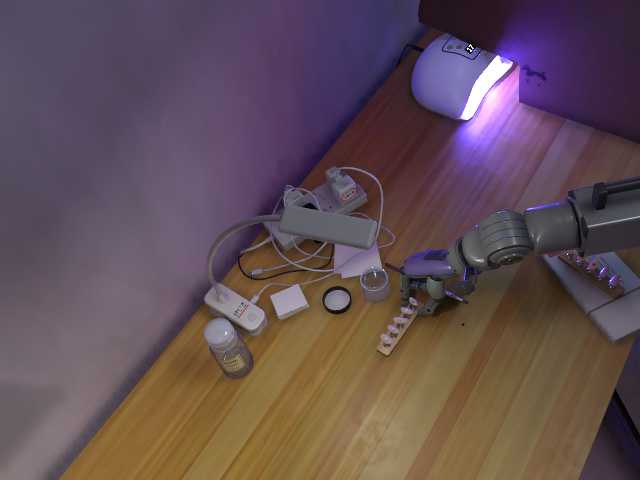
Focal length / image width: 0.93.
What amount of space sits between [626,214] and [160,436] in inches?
31.61

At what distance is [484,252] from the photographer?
907 mm

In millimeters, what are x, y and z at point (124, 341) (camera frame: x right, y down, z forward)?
(-337, 175, 1025)

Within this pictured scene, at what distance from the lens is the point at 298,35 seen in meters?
1.114

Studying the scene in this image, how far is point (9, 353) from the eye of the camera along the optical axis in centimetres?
82.5

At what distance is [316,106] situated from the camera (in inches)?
49.83

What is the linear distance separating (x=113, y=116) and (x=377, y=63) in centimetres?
78.1

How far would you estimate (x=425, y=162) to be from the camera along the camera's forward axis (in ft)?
4.183

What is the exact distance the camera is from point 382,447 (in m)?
0.936

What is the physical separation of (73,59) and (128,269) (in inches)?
13.96

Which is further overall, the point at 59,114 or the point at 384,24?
the point at 384,24

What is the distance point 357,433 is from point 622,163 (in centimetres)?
75.8

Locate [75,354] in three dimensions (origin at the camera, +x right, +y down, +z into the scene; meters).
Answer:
(-0.385, 0.180, 0.936)

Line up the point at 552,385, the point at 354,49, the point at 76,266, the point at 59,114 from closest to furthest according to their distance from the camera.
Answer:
the point at 59,114 < the point at 76,266 < the point at 552,385 < the point at 354,49

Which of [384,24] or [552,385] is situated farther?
[384,24]

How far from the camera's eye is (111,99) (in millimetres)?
808

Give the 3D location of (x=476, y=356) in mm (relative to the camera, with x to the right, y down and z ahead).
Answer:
(264, 196, 1002)

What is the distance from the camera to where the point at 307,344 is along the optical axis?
1.061m

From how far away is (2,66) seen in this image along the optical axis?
2.181ft

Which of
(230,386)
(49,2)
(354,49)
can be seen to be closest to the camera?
(49,2)

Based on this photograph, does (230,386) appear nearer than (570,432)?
No

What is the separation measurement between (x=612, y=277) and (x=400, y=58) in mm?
749

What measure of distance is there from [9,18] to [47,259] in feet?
1.048
